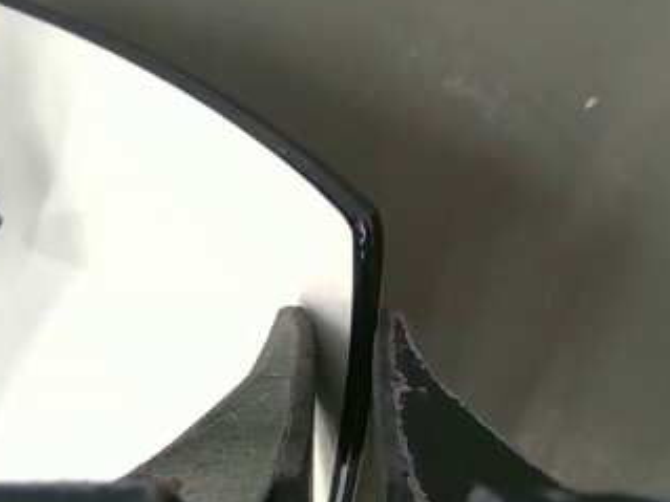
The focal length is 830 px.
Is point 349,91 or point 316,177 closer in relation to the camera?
point 316,177

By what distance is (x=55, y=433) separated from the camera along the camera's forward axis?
0.919 ft

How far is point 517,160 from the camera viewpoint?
0.690 ft

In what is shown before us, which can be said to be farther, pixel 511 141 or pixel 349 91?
pixel 349 91

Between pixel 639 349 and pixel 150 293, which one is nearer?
pixel 639 349

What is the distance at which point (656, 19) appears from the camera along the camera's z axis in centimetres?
19.4

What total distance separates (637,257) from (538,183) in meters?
0.031

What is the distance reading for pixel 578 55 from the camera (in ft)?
0.664

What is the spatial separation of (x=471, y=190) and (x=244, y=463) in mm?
146

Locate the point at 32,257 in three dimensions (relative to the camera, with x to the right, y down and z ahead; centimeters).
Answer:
(-10.1, 0.2, 27.9)

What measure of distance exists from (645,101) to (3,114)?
207mm

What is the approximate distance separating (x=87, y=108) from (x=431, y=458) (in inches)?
7.80

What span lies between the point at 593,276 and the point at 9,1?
0.213 metres

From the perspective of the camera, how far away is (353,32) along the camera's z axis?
230mm

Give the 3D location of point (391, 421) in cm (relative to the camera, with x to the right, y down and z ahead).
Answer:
(0.7, 2.0, 9.6)

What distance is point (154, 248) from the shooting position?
0.240 meters

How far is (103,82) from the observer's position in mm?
243

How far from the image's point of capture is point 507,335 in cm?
21.4

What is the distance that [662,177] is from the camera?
0.638 feet

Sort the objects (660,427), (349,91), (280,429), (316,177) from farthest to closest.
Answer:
(349,91) > (660,427) > (316,177) > (280,429)

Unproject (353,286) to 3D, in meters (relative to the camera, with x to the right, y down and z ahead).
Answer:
(0.004, 0.006, 0.147)

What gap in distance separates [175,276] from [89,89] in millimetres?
64

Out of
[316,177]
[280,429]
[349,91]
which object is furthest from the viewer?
[349,91]
